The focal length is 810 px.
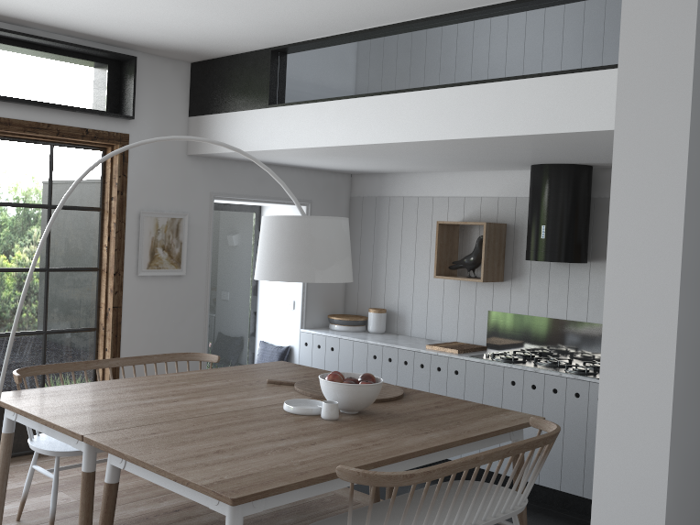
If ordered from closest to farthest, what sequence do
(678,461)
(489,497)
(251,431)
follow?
(678,461) < (251,431) < (489,497)

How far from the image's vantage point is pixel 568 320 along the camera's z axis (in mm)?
6109

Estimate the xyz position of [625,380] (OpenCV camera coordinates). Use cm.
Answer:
(66, 29, 205)

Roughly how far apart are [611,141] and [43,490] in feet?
12.3

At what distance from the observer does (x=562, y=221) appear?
5729 millimetres

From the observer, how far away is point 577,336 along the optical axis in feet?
19.9

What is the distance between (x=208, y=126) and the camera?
5.87 meters

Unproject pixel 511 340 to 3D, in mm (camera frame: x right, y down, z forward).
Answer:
(1233, 598, 6406)

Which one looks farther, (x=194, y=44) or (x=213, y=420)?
(x=194, y=44)

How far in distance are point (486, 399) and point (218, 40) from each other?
3109 millimetres

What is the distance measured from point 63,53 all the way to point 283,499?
377cm

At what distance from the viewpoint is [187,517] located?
444 cm

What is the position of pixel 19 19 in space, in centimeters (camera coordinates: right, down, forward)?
(-204, -150, 481)

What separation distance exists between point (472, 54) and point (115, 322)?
3033mm

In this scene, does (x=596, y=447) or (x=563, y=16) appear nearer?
(x=596, y=447)

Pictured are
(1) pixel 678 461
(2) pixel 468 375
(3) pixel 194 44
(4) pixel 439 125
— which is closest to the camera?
(1) pixel 678 461

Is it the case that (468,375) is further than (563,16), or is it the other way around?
(468,375)

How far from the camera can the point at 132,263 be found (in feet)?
18.8

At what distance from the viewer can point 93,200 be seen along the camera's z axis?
5616mm

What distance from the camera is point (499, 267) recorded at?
252 inches

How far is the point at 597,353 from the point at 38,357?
3921mm

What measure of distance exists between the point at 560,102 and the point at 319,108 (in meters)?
1.62

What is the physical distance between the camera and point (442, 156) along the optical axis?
5473mm
